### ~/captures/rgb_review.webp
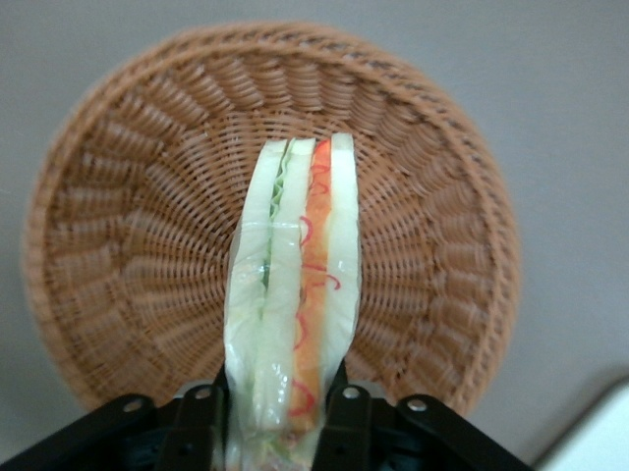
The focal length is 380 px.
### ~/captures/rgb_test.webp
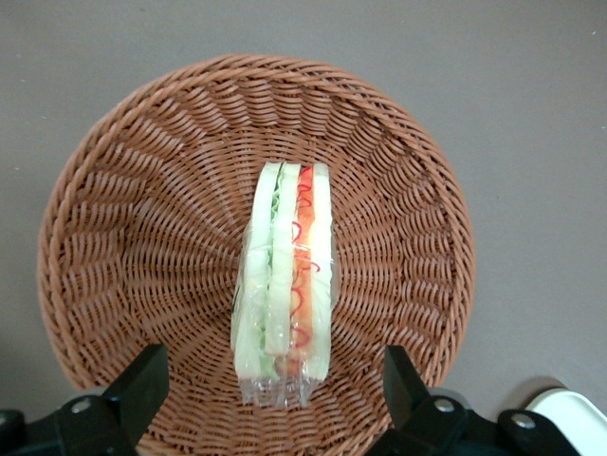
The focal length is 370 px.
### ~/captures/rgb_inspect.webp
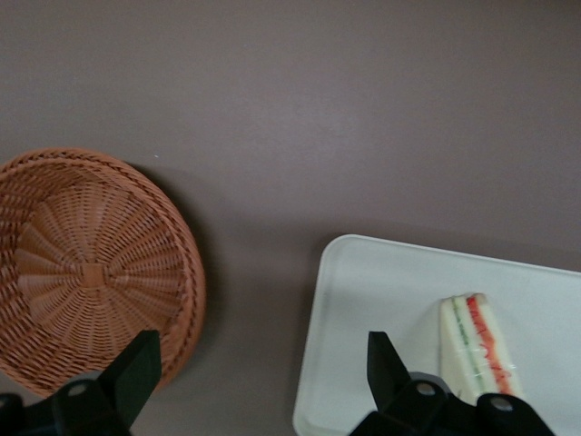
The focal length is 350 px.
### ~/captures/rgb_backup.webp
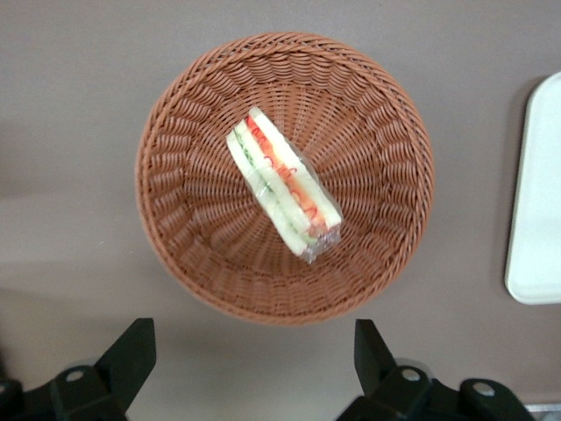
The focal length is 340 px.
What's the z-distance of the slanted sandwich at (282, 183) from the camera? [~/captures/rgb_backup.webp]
29.0 centimetres

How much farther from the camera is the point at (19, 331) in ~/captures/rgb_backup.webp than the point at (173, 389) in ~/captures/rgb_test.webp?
16.1 centimetres

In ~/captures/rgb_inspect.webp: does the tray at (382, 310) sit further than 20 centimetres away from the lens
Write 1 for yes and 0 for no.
1

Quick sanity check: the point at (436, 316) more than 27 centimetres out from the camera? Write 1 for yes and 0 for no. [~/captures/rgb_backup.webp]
1

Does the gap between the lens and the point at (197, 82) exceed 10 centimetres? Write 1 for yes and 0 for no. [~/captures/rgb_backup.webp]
1

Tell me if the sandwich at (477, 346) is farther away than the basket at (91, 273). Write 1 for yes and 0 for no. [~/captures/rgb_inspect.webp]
0

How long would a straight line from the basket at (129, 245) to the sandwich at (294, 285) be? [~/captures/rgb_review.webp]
17.2 centimetres

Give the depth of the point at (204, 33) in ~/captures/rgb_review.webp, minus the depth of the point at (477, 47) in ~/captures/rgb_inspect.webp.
-17.0 centimetres

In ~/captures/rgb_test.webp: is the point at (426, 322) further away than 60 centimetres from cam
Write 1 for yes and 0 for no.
0

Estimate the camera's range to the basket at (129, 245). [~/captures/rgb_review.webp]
26.4 centimetres

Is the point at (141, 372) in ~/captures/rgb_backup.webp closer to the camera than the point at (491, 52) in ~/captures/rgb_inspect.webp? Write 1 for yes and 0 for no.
1

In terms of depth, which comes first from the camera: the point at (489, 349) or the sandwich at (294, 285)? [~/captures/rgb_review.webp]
The sandwich at (294, 285)

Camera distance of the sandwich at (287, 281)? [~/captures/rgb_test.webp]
20.2 centimetres

